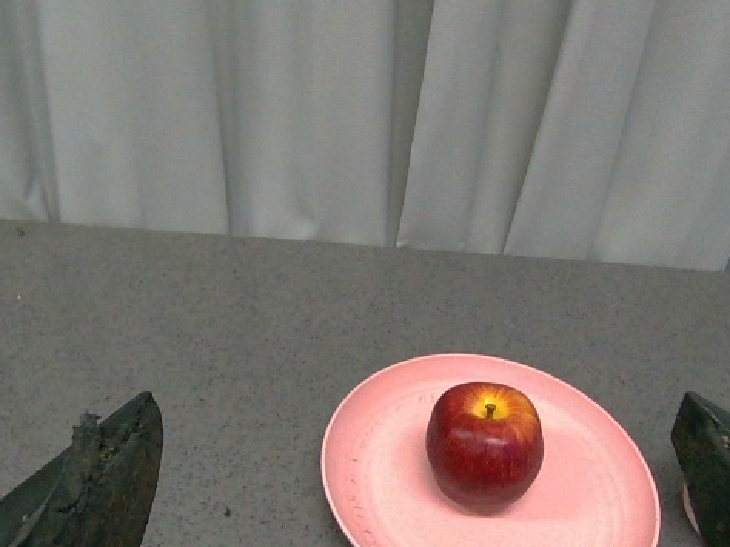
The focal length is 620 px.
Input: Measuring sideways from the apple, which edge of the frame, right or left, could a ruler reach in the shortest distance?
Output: Right.
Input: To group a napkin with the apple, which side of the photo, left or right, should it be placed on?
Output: Right.
